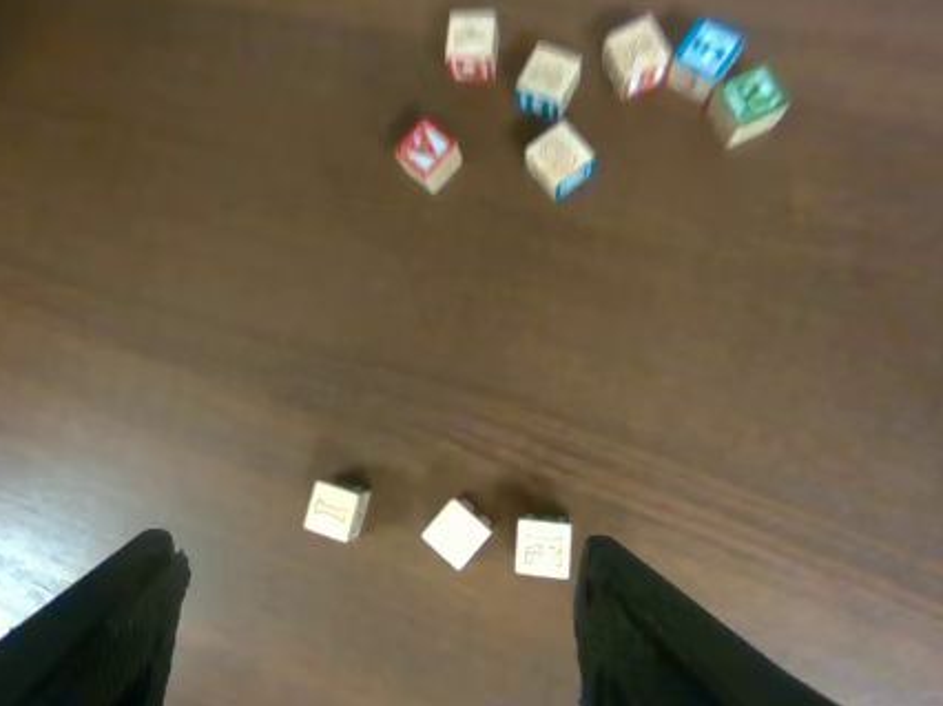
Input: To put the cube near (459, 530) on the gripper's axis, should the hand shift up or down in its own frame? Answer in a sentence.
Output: Move down.
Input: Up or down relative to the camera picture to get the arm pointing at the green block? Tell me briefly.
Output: Direction: up.
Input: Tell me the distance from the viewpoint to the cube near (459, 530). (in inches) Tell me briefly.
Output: Depth: 16.5 in.
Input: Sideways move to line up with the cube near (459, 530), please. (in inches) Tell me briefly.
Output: Roughly 1.9 in right.
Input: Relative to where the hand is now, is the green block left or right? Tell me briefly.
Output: Right, I think.
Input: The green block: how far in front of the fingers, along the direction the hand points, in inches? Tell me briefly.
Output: Close to 14.2 in.
